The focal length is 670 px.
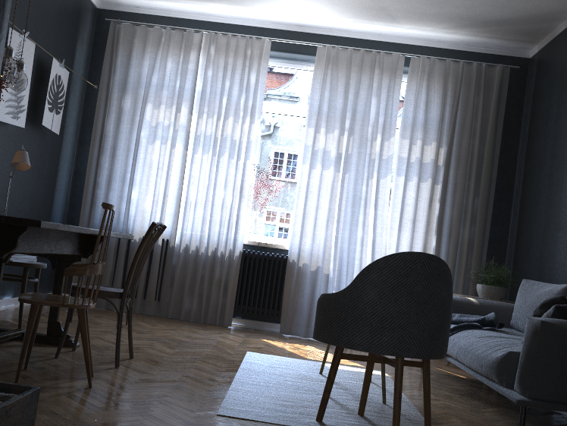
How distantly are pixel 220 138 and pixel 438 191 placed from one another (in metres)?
2.10

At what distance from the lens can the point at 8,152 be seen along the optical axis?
5.11 metres

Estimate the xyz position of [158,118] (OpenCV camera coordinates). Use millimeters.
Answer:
(-1216, -910, 6480)

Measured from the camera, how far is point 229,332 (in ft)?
19.2

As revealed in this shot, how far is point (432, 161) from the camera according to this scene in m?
6.40

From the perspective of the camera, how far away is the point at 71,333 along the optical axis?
14.9 ft

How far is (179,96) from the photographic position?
254 inches

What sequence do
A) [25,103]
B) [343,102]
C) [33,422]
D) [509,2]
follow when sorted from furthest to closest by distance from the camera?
[343,102]
[509,2]
[25,103]
[33,422]

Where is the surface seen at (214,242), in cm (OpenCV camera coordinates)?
(-65, 28, 637)

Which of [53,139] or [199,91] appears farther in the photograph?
[199,91]

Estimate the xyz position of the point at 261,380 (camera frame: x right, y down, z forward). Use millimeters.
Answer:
(-124, 952, 3820)

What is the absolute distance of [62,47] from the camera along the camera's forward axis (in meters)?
5.94

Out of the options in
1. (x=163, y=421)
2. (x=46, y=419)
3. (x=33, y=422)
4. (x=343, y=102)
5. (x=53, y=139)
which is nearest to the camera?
(x=33, y=422)

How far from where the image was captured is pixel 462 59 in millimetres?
6641

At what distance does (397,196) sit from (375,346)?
11.9 ft

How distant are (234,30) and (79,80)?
1.60 metres

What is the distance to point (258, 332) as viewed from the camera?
20.4ft

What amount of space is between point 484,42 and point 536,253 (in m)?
2.12

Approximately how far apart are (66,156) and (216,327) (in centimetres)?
218

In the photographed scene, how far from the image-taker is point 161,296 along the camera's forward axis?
6342 mm

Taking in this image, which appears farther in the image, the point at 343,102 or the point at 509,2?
the point at 343,102

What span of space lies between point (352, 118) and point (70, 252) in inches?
132
